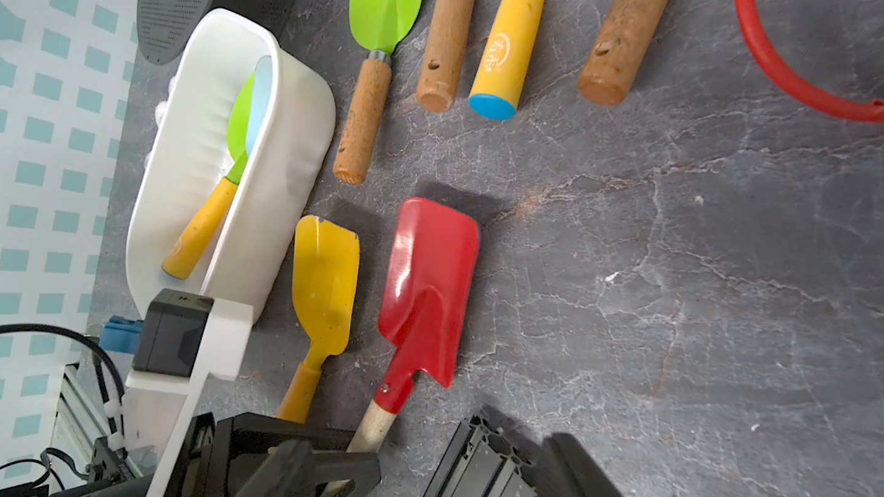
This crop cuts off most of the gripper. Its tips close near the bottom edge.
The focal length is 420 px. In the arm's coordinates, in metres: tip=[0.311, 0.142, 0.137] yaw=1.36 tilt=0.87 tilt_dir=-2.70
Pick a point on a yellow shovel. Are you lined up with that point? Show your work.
Yellow shovel: pixel (324, 283)
Where the gripper would land if lowered straight down: (587, 396)
Error right in the image: about -0.177 m
Error up in the image: about 0.057 m
Image right, in the arm's axes = (cos(yaw), sin(yaw)) = (cos(1.36), sin(1.36)) = (0.209, 0.978)
Image up, in the arm's axes = (-sin(yaw), cos(yaw)) = (-0.978, 0.209)
Move = error right * image right + error up * image up = -0.177 * (0.209, 0.978) + 0.057 * (-0.978, 0.209) = (-0.093, -0.161) m
New position = tip + move = (0.311, 0.142) + (-0.093, -0.161) = (0.218, -0.019) m
Length of the move = sqrt((-0.093)^2 + (-0.161)^2) = 0.186 m
Lined up (within 0.02 m)? 0.186 >= 0.02, so no
